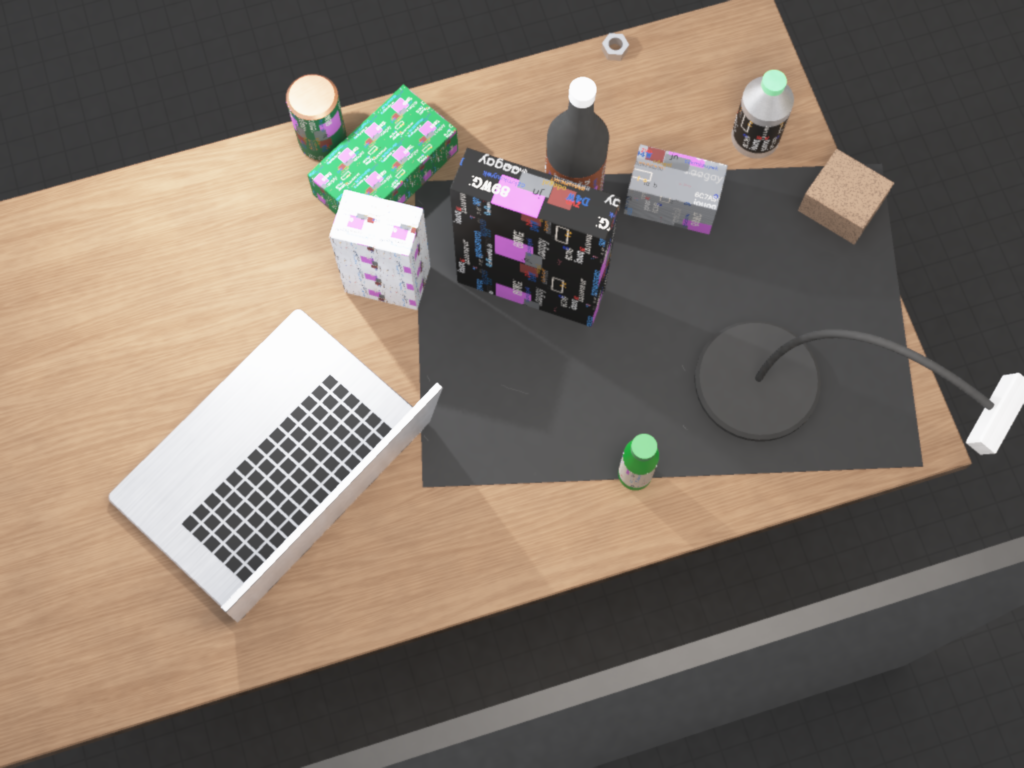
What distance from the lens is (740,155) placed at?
1987 mm

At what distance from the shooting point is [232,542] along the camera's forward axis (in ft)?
5.911

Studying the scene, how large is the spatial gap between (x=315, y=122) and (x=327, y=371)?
31.9 cm

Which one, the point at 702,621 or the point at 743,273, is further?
the point at 702,621

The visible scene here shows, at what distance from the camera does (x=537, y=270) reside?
1.791 metres

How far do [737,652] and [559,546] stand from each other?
594mm

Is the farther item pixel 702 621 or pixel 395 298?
pixel 702 621

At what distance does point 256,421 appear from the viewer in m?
1.852

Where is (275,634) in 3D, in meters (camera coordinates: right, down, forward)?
(-0.287, 0.304, 1.781)

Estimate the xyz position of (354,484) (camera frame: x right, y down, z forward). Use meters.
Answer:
(-0.179, 0.114, 1.665)

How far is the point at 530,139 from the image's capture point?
1.993 meters

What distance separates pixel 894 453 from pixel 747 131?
0.460 m

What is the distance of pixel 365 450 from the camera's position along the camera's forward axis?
1.839m

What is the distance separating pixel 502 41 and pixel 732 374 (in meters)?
1.137

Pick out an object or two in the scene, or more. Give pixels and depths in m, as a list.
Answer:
- nut (615, 53): 2.016 m

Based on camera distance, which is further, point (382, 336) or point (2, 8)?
point (2, 8)

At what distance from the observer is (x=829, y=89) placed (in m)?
2.734

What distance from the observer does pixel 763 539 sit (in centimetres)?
246.5
